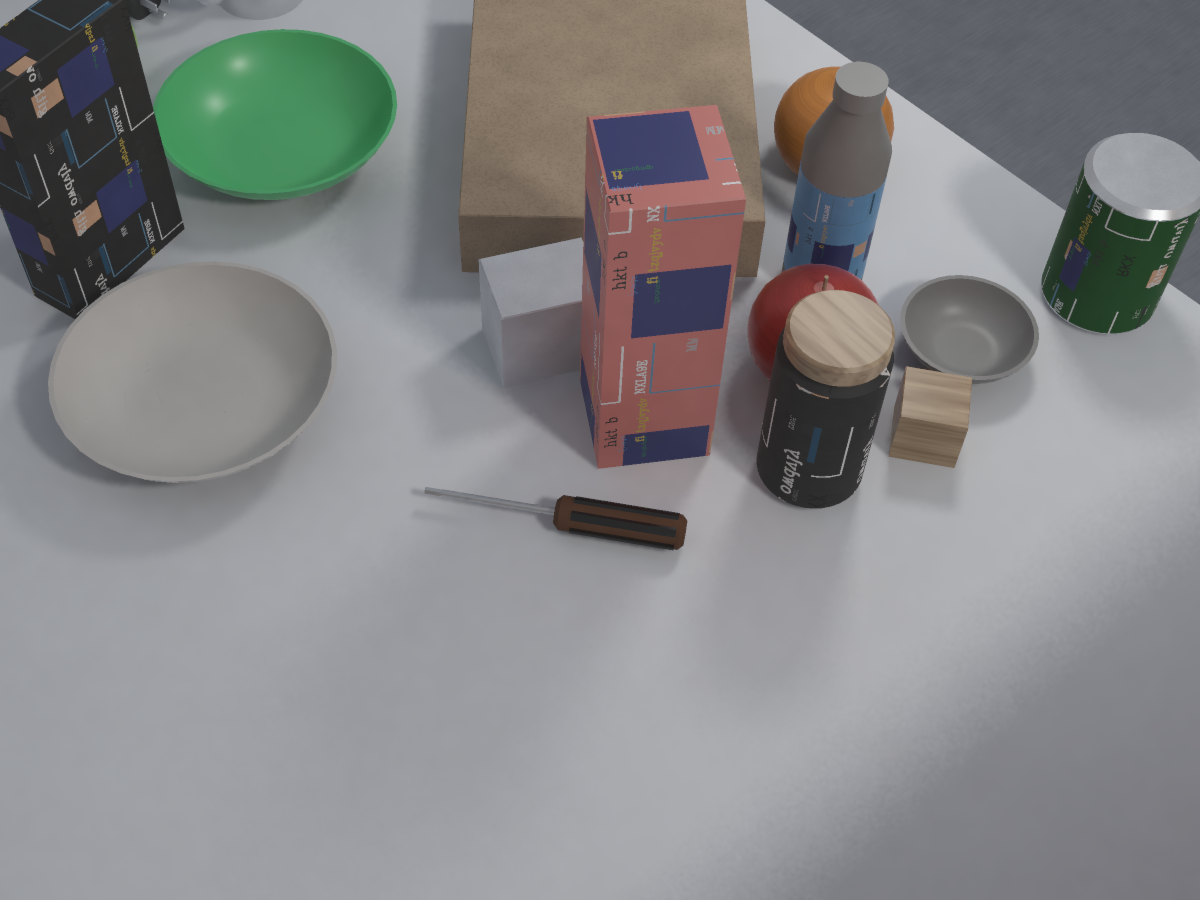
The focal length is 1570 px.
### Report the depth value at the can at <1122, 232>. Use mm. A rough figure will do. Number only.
931

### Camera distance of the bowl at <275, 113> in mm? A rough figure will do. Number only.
1100

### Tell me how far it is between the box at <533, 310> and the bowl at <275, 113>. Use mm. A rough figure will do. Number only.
304

